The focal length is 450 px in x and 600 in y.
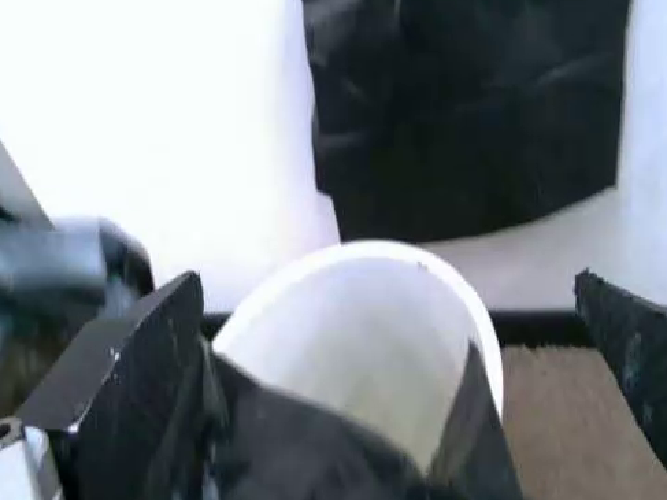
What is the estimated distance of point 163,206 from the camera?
0.663 meters

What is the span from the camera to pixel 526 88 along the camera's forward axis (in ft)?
1.279

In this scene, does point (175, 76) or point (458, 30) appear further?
point (175, 76)

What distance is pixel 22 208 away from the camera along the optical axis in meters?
1.033

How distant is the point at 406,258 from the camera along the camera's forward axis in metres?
0.371

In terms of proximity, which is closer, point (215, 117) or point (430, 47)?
point (430, 47)

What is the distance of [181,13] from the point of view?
1.677 ft

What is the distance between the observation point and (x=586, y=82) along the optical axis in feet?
1.223

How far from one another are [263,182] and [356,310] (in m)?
0.225

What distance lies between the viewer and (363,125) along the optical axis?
45.7cm

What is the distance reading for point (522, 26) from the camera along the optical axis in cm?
37.1

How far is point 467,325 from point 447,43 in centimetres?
19.0

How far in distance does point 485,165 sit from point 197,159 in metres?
0.370

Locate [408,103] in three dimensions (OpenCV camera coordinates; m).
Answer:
(0.073, -0.105, 0.430)

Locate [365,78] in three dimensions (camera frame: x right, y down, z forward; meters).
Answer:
(0.031, -0.124, 0.436)

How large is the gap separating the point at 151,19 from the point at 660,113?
0.532 meters

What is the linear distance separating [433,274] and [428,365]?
71mm

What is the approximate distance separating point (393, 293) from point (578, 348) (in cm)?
28.8

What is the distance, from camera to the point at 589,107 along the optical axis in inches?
14.93

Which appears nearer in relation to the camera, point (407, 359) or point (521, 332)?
point (407, 359)

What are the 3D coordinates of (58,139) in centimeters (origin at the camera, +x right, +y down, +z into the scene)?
(-41.4, -12.5, 67.6)
